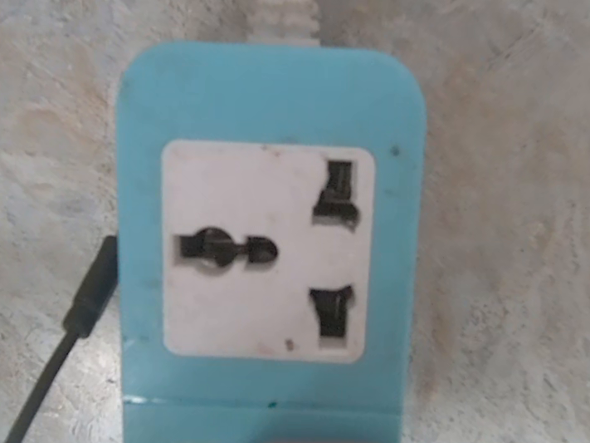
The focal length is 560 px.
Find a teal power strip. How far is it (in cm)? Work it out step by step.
Location: (277, 98)
Opposite edges: (122, 340), (409, 333)
Span in the image = sqrt((409 - 122)^2 + (340 - 333)^2) = 287 px
True span: about 4.5 cm
Distance = focal length * true span / span in the image = 560 * 4.5 / 287 = 8.8 cm
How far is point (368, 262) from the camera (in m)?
0.087
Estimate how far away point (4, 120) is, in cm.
11.8
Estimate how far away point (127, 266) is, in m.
0.087
